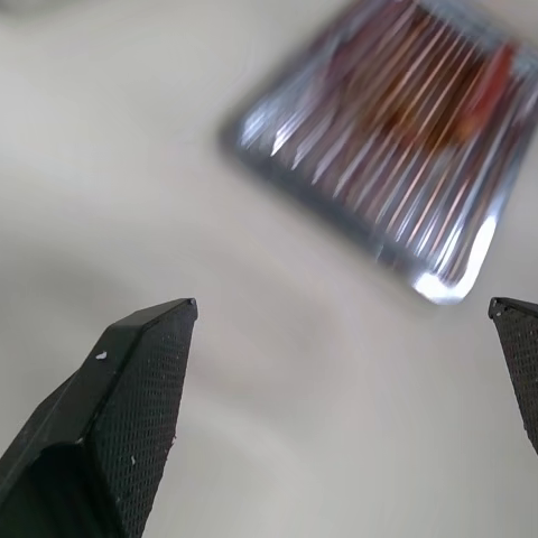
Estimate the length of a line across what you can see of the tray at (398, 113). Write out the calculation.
Physical span: about 14.3 cm
Edge pixels: (308, 45), (508, 195)
Apparent span = sqrt((508 - 308)^2 + (195 - 45)^2) = 250 px
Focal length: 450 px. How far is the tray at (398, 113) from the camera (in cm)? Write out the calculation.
Distance from the camera = focal length * physical span / apparent span = 450 * 14.3 / 250 = 25.7 cm
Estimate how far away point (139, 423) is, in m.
0.07
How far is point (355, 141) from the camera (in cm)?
23.5
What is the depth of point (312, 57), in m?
0.25
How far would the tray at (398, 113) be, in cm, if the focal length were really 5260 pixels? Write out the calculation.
Distance from the camera = focal length * physical span / apparent span = 5260 * 14.3 / 250 = 300.9 cm
